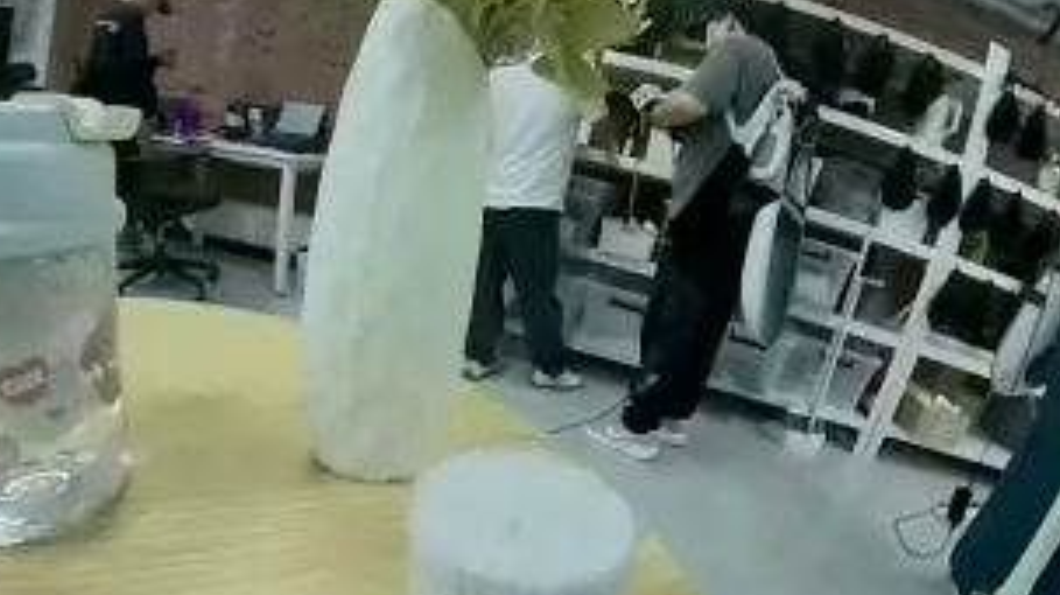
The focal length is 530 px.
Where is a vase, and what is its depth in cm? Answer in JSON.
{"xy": [407, 155], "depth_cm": 17.5}
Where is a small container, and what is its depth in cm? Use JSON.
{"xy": [526, 547], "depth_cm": 10.8}
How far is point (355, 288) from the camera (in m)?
0.186
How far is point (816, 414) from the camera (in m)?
2.283
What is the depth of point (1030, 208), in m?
1.922
